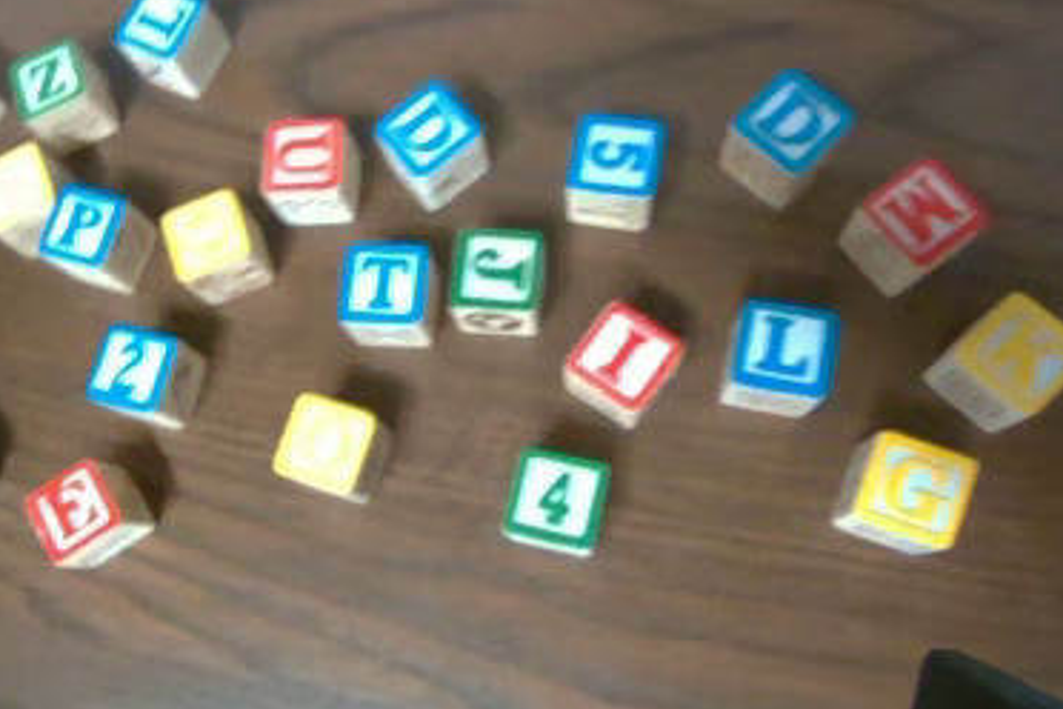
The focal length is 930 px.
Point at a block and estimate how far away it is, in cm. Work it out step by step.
Location: (1015, 361)
Opposite edges: (972, 327), (1047, 402)
Apparent size = √((1047 − 972)² + (402 − 327)²) = 106 px
Physical size ≈ 3.2 cm
Distance = focal length × physical size ÷ apparent size = 930 × 3.2 ÷ 106 = 28.1 cm
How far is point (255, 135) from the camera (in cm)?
39.2
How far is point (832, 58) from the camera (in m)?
0.35
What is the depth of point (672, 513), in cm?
33.0
